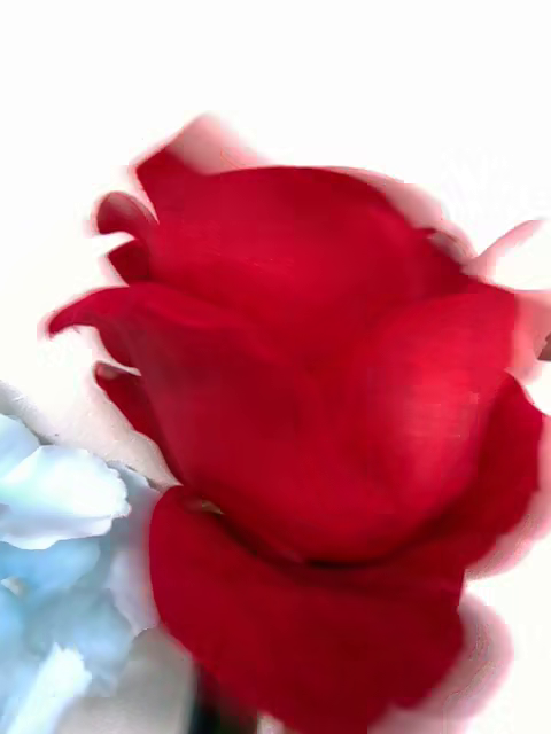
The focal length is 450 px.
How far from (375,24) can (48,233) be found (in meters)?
0.107

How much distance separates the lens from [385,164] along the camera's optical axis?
12.0 cm

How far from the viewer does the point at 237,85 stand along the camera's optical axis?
0.395 feet

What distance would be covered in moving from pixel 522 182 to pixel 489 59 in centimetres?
3.8

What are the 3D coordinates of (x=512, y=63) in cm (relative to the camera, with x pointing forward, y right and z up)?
(12.6, 6.8, 8.6)

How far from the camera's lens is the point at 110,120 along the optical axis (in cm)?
11.7

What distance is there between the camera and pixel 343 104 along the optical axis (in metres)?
0.121

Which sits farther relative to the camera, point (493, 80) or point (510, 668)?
point (493, 80)

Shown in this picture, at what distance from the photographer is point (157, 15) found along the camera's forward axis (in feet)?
0.401

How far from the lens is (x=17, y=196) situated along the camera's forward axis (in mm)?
113

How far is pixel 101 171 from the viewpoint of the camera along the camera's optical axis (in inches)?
4.53

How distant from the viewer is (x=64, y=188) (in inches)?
4.49

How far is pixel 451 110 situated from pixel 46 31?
0.367ft

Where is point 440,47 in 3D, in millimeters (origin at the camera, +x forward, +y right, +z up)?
(125, 48, 90)

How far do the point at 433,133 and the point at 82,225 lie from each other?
0.096m
